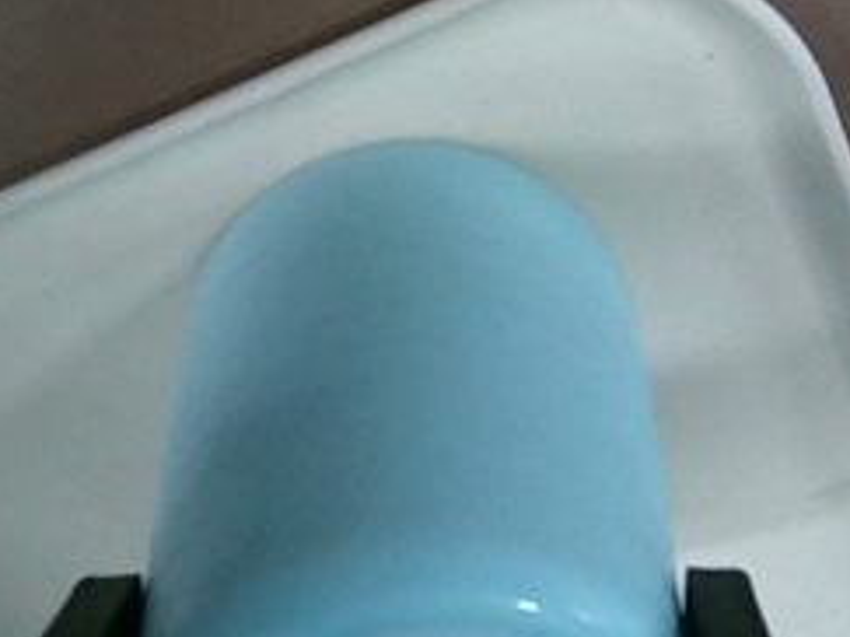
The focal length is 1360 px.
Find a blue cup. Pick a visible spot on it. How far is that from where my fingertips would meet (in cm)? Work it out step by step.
Where the fingertips would meet: at (415, 632), depth ≈ 16.4 cm
Blue cup: at (414, 561), depth ≈ 12.8 cm
Forward = object depth - fingertip depth = 12.8 - 16.4 = -3.6 cm
Right of the fingertips ≈ 0.2 cm
Down from the fingertips ≈ -2.0 cm
Distance = sqrt(forward^2 + right^2 + down^2) = sqrt((-3.6)^2 + 0.2^2 + (-2.0)^2) = 4.1 cm
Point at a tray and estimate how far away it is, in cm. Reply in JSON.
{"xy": [771, 176], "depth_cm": 20.3}
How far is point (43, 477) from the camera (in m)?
0.21
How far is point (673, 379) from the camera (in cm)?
21.2
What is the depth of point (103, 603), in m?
0.15
